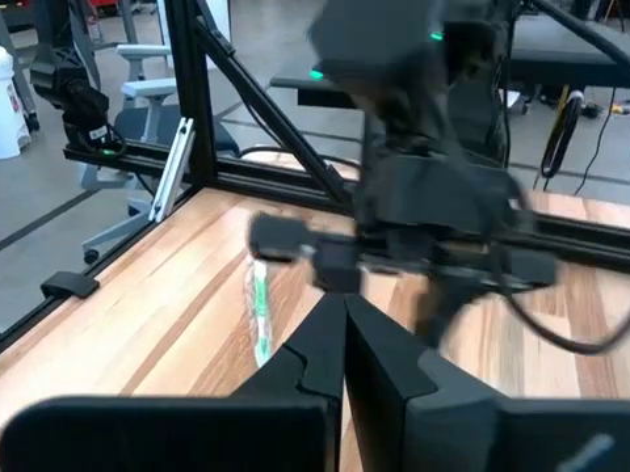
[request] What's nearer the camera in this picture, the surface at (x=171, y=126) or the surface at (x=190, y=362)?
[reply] the surface at (x=190, y=362)
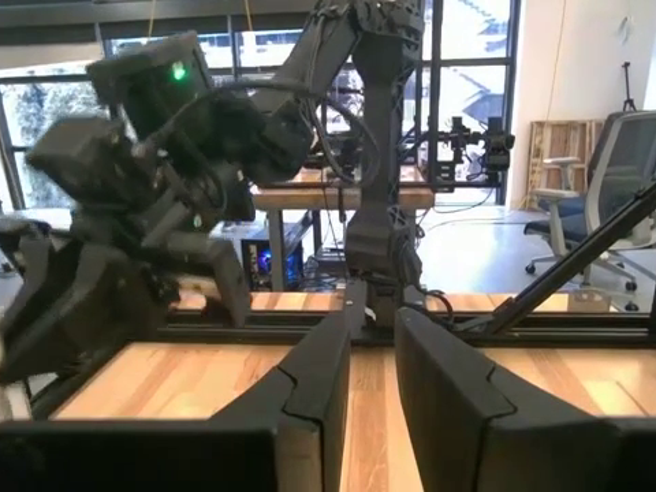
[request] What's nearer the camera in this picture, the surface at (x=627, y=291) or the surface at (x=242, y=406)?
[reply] the surface at (x=242, y=406)
